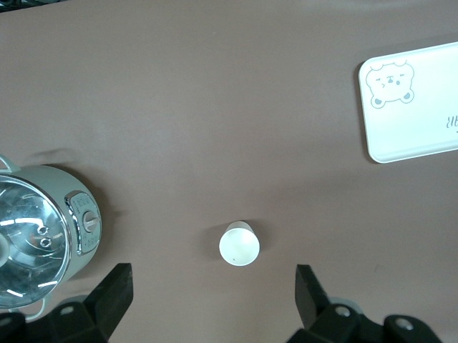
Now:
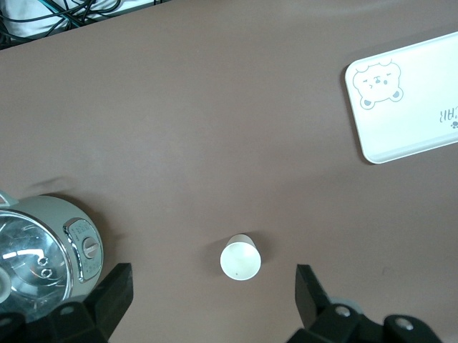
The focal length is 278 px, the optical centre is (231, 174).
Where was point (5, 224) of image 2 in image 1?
[5, 190]
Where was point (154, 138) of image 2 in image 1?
[162, 117]
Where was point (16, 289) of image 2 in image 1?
[11, 258]
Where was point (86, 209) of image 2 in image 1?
[87, 182]
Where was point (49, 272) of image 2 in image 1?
[48, 242]
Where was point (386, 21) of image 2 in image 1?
[405, 20]
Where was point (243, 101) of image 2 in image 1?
[255, 88]
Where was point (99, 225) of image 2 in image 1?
[99, 200]
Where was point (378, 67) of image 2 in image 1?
[393, 67]
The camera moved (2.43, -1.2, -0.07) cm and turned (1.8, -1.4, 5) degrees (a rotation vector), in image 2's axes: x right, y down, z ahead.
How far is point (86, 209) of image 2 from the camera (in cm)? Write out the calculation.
Same point in image 1: (87, 182)
Lens distortion: small
With the camera's turn undone = (87, 182) rotated by (-1.8, 1.4, -5) degrees = (97, 203)
Parallax in x = 97 − 86 = 11 px
Pixels from centre = 97 − 231 = -134 px
Depth = (focal length × move right − pixels from centre × move ahead) ÷ parallax = (278 × 2.43 − (-134) × (-0.07)) ÷ 11 = (675.54 − 9.38) ÷ 11 = 666.16 ÷ 11 = 60.6 cm
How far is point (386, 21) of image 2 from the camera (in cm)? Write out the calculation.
Same point in image 1: (405, 20)
Lens distortion: small
With the camera's turn undone = (405, 20) rotated by (-1.8, 1.4, -5) degrees = (398, 14)
Parallax in x = 398 − 386 = 12 px
Pixels from centre = 398 − 231 = 167 px
Depth = (focal length × move right − pixels from centre × move ahead) ÷ parallax = (278 × 2.43 − 167 × (-0.07)) ÷ 12 = (675.54 − (-11.69)) ÷ 12 = 687.23 ÷ 12 = 57.3 cm
